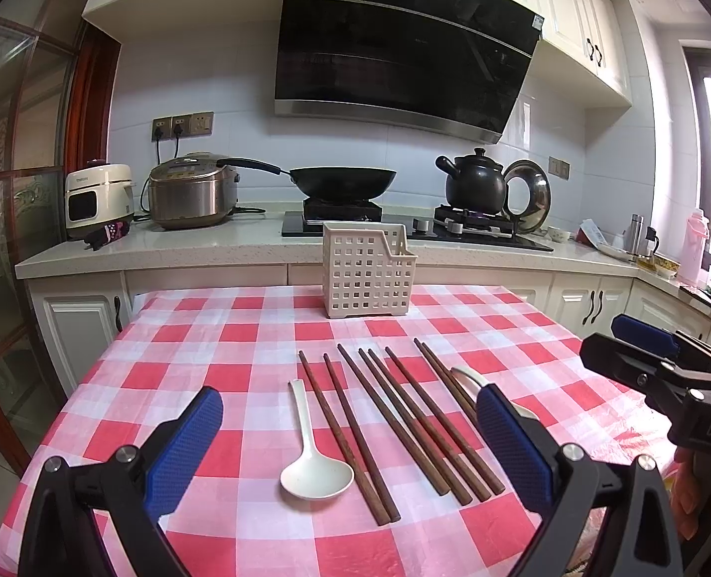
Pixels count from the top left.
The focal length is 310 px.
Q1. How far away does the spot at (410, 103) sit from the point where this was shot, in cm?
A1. 94.4 centimetres

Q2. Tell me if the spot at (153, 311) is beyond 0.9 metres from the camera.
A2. No

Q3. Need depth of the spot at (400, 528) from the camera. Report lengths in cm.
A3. 17.0 centimetres

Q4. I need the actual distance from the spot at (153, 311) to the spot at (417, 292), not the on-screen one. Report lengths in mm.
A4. 529 millimetres

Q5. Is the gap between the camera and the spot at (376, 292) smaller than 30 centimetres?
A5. No

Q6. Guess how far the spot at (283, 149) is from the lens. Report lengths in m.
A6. 1.043 metres

